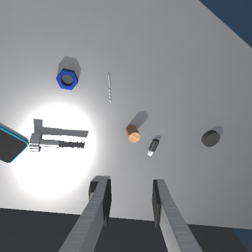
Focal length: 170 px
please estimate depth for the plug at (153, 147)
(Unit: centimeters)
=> 42.6 cm.
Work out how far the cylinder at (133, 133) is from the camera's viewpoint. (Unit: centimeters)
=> 36.3 cm.
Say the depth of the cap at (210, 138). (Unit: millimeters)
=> 450 mm.
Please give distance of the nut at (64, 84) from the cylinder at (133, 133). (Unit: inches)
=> 6.5 in.
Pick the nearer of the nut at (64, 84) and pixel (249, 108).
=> The nut at (64, 84).
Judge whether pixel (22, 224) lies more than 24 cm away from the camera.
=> Yep.
